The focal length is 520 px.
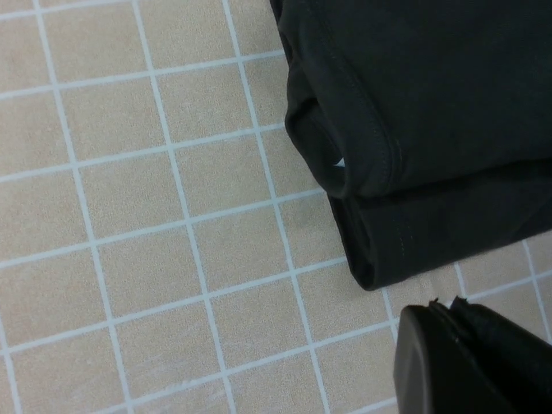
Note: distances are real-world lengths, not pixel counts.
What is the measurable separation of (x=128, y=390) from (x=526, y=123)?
0.778 feet

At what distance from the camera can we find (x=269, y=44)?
29.0 centimetres

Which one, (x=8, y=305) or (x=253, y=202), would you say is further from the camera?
(x=253, y=202)

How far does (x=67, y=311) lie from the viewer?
24.5 cm

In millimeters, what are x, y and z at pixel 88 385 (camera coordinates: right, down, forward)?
(-90, 86, 245)

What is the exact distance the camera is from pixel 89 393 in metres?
0.244

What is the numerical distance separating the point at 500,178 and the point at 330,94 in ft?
0.366

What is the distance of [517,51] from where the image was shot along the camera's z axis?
27.8 cm

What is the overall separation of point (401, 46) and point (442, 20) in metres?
0.027

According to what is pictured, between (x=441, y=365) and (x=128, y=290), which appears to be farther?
(x=128, y=290)

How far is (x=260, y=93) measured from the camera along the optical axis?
0.286 meters

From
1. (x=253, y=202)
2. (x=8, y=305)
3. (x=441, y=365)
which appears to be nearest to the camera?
(x=441, y=365)

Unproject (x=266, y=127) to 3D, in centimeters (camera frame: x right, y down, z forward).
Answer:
(-0.5, -4.3, 28.5)

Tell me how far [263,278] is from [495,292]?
5.59 inches

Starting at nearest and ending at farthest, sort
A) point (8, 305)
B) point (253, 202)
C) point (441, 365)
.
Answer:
point (441, 365), point (8, 305), point (253, 202)

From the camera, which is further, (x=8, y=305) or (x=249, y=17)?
(x=249, y=17)

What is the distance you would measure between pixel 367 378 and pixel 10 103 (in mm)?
233

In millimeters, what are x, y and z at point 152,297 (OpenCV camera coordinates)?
(-62, 46, 258)

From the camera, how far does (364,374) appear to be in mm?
286

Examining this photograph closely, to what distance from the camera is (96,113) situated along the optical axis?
0.851 feet

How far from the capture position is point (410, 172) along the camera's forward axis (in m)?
0.249

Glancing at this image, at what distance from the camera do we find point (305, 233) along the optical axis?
286mm

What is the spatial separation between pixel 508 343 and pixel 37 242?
0.708 ft
